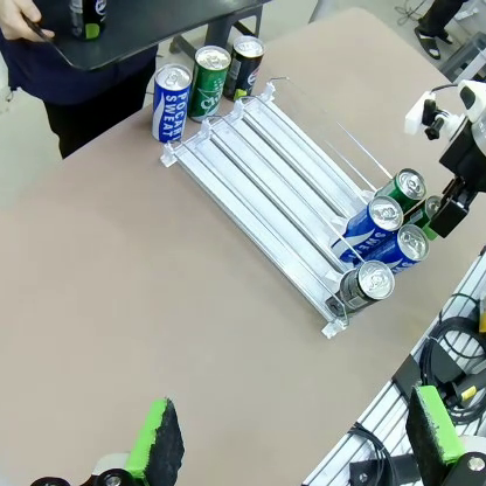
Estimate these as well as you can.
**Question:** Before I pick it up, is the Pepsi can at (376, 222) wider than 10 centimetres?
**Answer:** nope

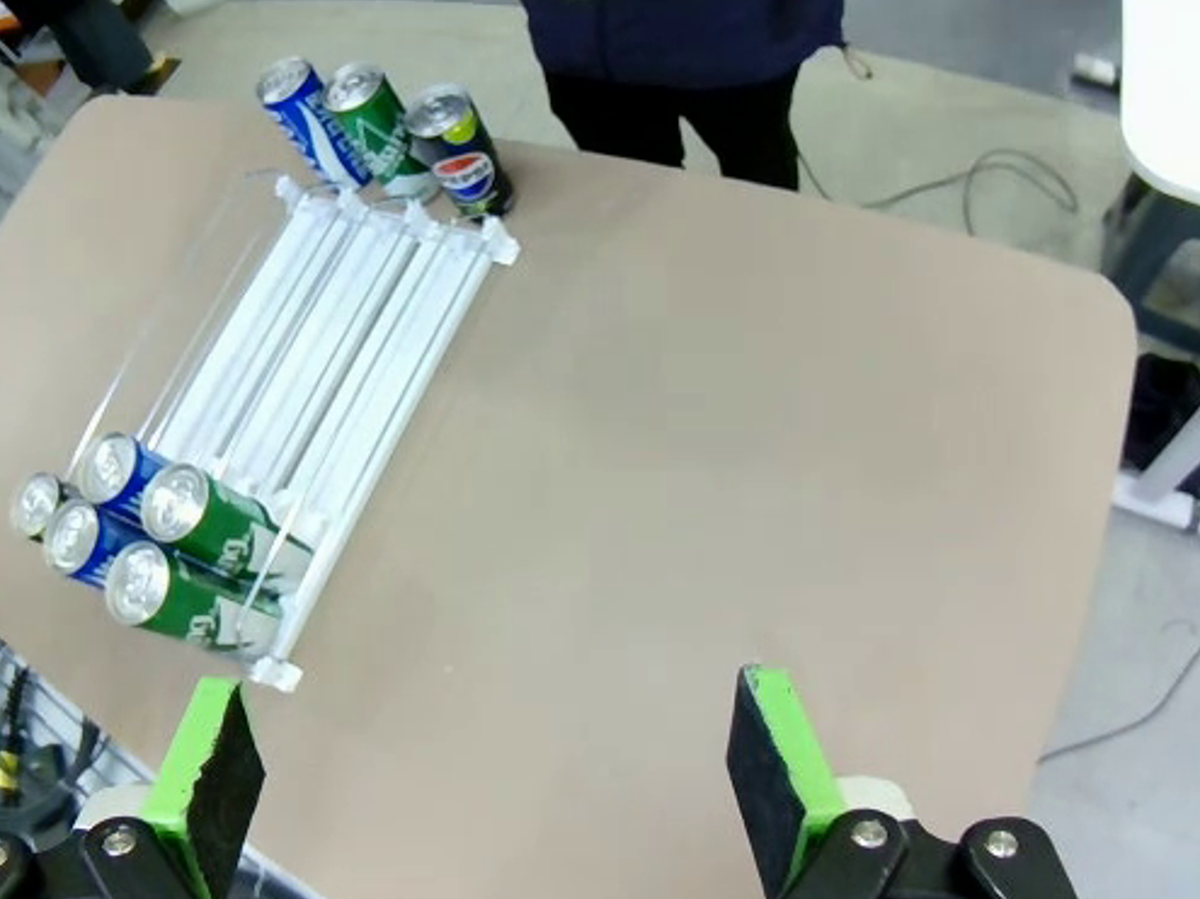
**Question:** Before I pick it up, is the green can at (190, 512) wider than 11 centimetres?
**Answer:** nope

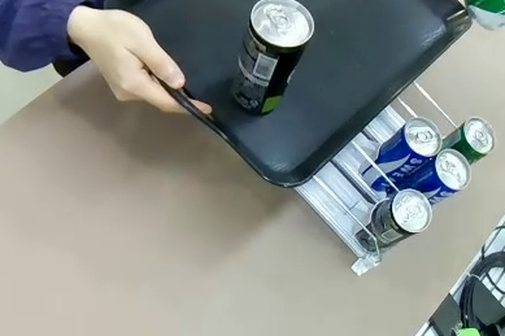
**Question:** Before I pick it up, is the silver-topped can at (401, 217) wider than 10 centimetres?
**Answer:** nope

